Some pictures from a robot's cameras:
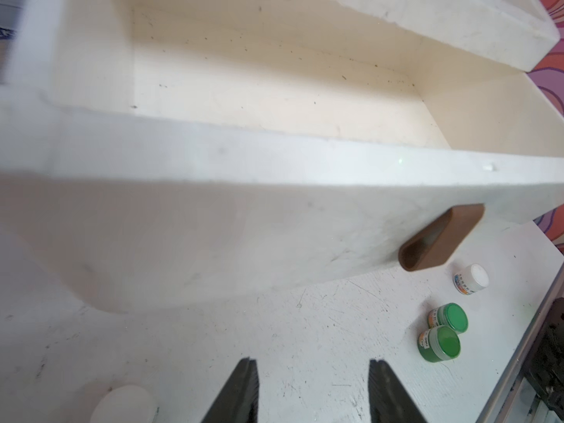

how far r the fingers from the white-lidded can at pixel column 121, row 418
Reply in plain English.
The separation between the fingertips and the white-lidded can at pixel column 121, row 418 measures 185 millimetres.
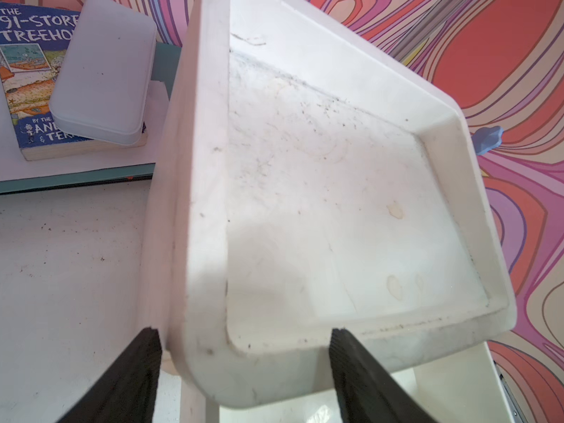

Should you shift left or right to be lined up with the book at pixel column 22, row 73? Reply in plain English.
With respect to the fingers, the book at pixel column 22, row 73 is located on the left.
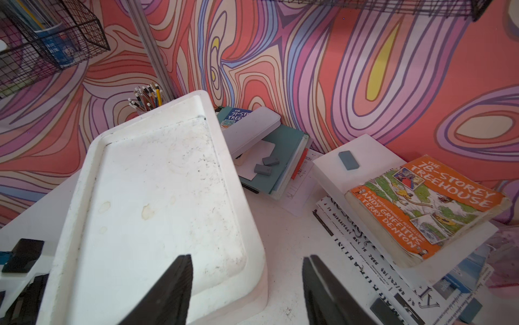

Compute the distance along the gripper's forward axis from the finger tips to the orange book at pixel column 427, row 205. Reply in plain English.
To be level with the orange book at pixel column 427, row 205, the gripper must still advance 182 millimetres.
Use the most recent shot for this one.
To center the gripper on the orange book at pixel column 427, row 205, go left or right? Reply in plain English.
Relative to my fingers, the orange book at pixel column 427, row 205 is on my right.
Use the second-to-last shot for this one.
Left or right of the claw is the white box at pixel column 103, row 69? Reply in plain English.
With respect to the fingers, the white box at pixel column 103, row 69 is located on the left.
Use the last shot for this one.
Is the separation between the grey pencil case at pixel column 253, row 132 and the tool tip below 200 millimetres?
no
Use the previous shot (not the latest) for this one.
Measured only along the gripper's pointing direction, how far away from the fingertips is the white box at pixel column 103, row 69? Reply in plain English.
Along where the gripper points, the separation between its tips and the white box at pixel column 103, row 69 is 265 millimetres.
